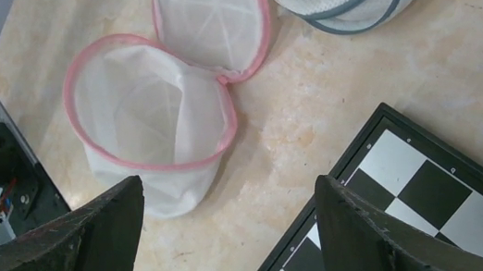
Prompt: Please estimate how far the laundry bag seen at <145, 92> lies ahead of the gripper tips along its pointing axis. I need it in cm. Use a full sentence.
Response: Depth-wise, along the approach, the laundry bag seen at <145, 92> lies in front of the fingers by 22.2cm.

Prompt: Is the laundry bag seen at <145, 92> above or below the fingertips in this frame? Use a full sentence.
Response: The laundry bag seen at <145, 92> appears above the fingertips in the frame.

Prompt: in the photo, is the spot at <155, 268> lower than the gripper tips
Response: Yes.

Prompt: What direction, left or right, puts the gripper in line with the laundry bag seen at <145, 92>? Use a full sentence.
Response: The lateral correction needed for the laundry bag seen at <145, 92> is to the left.

